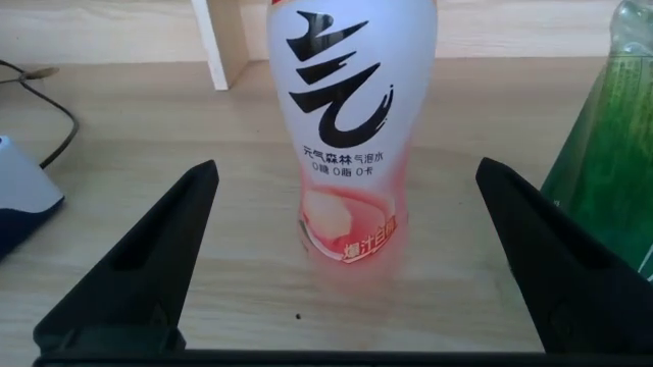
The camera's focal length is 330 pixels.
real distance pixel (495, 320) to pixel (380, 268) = 2.6in
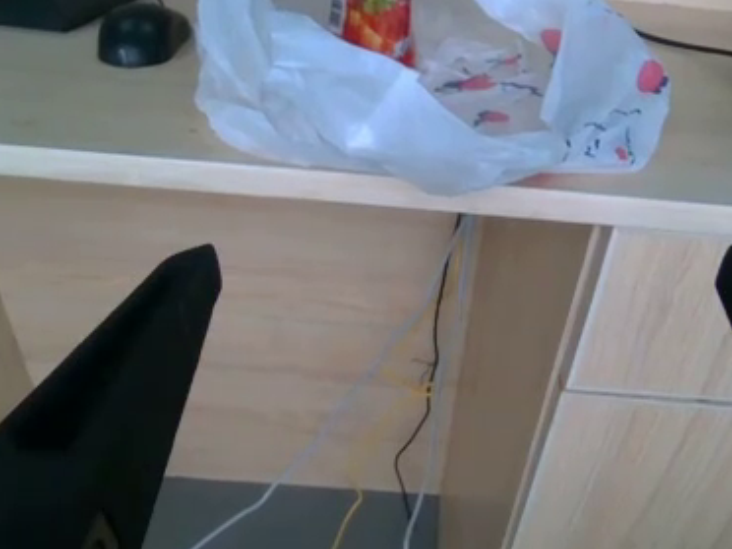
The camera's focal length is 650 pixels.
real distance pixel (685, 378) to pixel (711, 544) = 8.0in
